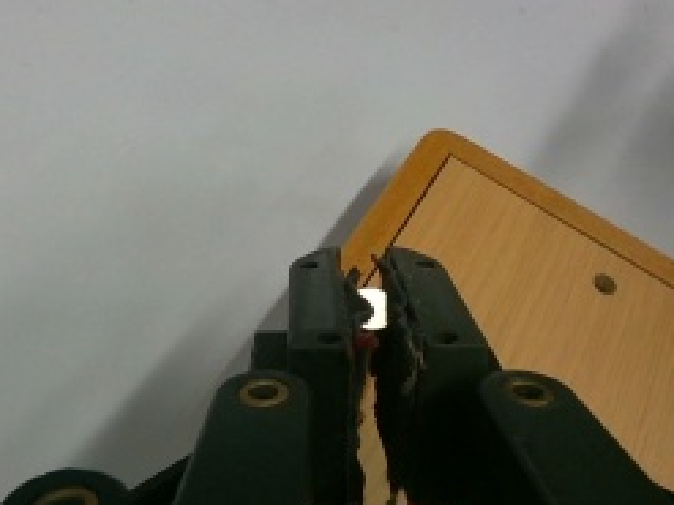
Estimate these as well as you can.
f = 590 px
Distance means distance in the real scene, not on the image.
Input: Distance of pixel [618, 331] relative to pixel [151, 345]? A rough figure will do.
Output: That's roughly 4in.
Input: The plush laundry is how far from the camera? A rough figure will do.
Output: I can't spot any plush laundry.
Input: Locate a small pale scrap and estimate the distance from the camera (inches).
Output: [380, 312], 4in
